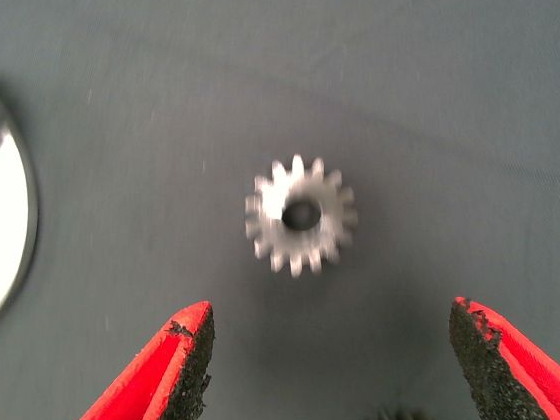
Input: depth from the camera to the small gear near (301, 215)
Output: approx. 0.174 meters
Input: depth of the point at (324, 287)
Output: approx. 0.180 meters
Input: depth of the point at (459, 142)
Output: approx. 0.178 meters
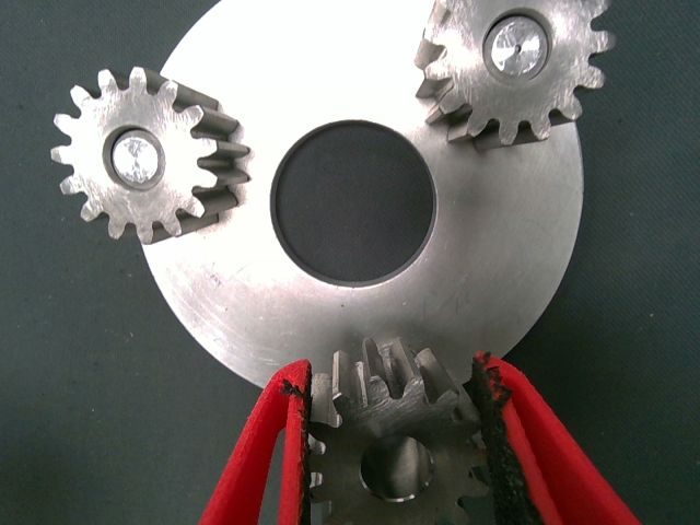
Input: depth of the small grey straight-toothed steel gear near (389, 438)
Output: approx. 0.087 meters
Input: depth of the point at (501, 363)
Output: approx. 0.085 meters
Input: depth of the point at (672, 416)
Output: approx. 0.147 meters
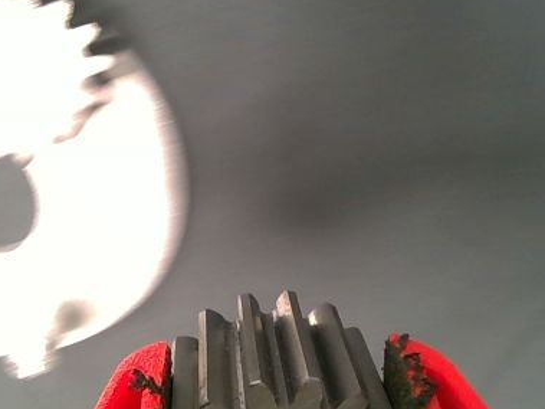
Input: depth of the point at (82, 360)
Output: approx. 0.205 meters
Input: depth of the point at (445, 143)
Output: approx. 0.173 meters
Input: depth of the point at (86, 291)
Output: approx. 0.184 meters
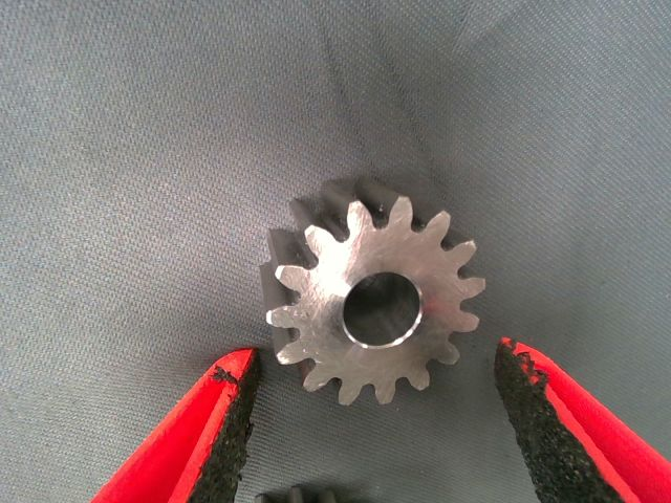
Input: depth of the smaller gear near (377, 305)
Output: approx. 0.082 meters
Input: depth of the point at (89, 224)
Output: approx. 0.084 meters
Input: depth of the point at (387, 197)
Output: approx. 0.074 meters
